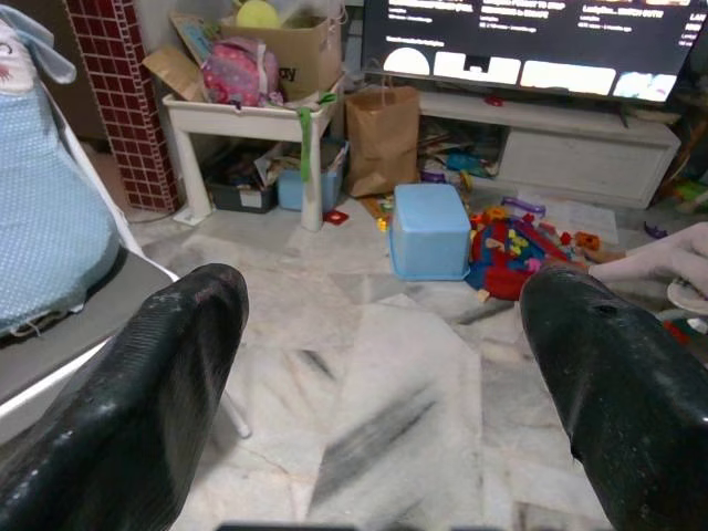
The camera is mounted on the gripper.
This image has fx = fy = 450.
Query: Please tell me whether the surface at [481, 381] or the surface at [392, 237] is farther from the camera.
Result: The surface at [392, 237]
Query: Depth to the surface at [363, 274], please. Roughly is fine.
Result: 4 feet
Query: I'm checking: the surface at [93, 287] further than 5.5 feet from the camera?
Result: Nope
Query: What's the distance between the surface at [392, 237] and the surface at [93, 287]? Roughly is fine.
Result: 3 feet
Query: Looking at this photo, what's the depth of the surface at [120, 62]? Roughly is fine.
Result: 4 feet
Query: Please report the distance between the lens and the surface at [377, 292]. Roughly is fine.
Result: 4 feet
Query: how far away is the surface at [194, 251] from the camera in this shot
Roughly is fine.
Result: 5 feet
